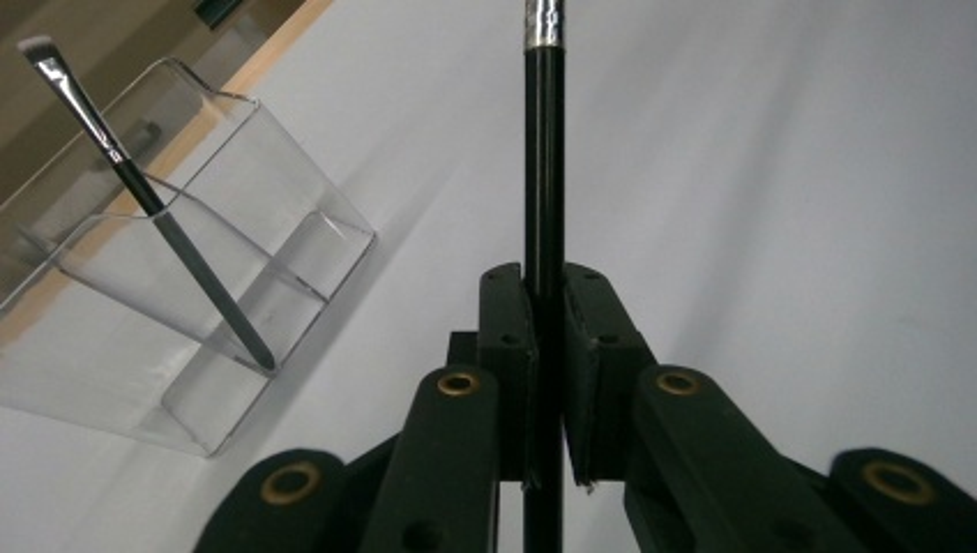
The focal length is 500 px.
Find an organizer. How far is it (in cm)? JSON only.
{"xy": [127, 362], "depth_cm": 17.4}
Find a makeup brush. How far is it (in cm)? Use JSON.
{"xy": [38, 49], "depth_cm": 17.9}
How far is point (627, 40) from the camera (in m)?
0.262
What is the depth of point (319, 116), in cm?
33.3
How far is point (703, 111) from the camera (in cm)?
21.9
